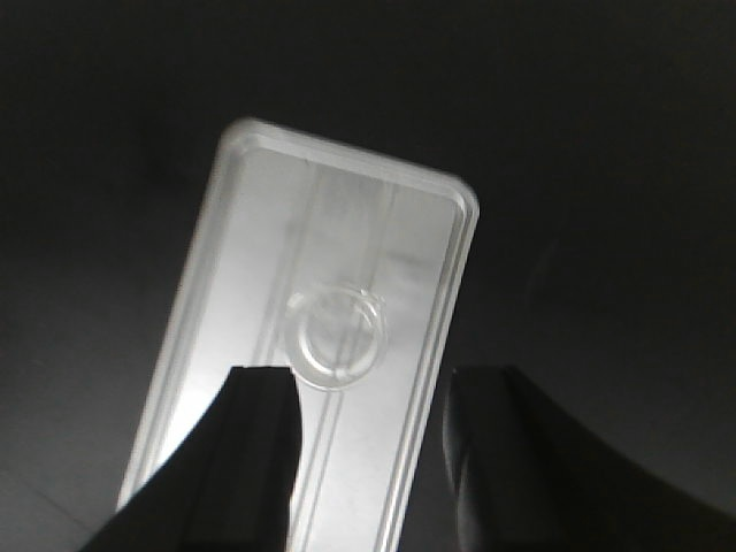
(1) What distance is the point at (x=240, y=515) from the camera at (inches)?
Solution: ~2.8 inches
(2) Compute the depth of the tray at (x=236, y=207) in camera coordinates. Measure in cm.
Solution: ~33.6 centimeters
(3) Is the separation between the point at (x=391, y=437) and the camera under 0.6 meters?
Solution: Yes
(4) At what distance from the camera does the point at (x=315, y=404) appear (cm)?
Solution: ~32.2 centimeters
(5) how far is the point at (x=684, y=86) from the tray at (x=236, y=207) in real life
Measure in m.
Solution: ~0.281 meters
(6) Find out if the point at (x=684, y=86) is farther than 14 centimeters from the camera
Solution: Yes
